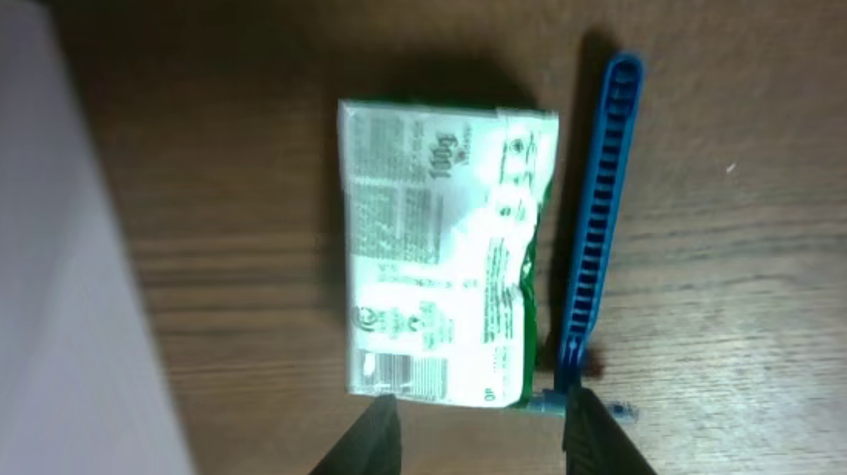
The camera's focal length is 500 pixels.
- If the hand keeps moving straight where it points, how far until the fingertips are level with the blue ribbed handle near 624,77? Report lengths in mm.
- 75 mm
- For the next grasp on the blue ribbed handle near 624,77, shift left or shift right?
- right
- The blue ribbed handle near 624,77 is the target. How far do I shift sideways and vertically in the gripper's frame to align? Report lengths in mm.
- right 45 mm, up 54 mm
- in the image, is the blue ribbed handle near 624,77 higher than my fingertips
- yes
